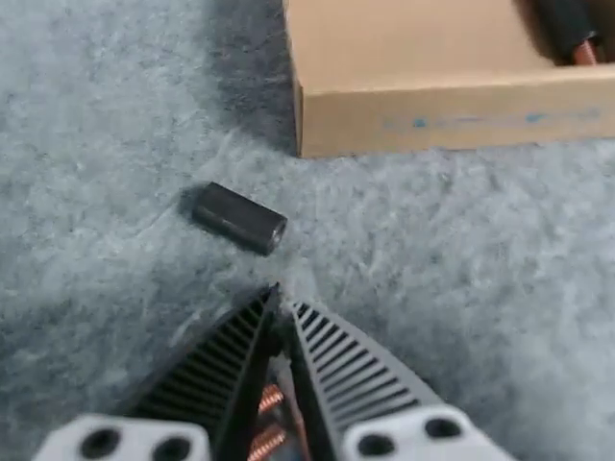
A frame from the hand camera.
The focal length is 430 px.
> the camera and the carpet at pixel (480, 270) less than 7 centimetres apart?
nope
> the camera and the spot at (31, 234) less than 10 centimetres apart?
nope
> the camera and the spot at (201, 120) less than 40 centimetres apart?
yep
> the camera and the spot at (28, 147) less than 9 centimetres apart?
nope
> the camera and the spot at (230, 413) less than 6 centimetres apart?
nope
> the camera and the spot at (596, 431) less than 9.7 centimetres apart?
nope
